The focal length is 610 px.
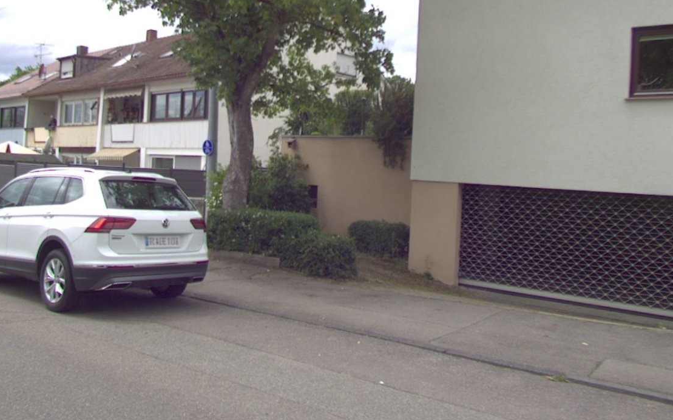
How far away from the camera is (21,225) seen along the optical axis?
705 centimetres

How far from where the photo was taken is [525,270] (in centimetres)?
1522

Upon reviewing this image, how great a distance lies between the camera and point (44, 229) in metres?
6.82

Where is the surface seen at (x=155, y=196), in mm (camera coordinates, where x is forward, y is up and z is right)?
(7737, 167, -2370)

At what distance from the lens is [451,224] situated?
43.0ft

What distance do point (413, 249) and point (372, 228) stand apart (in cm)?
151

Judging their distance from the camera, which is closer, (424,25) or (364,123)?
(424,25)

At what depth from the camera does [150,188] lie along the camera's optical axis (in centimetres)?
789

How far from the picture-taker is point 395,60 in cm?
1188

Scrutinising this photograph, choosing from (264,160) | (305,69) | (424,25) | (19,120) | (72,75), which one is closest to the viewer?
(424,25)

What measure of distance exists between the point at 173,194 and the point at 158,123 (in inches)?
750

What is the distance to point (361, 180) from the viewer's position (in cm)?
1553

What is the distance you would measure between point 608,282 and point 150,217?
36.1 feet

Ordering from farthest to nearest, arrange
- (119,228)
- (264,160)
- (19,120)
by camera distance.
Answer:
(19,120)
(264,160)
(119,228)

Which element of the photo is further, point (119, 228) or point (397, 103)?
point (397, 103)

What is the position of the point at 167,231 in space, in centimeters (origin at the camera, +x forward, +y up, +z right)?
(692, -26, -196)

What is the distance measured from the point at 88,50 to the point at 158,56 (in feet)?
52.9

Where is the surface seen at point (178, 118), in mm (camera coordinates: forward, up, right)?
(23982, 3626, -6432)

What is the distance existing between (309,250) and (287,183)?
18.2 feet

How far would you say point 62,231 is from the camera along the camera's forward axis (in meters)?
6.93

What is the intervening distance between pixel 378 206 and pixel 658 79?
6446 millimetres

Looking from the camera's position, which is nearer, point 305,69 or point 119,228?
point 119,228

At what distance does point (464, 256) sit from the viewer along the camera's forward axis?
13222 millimetres
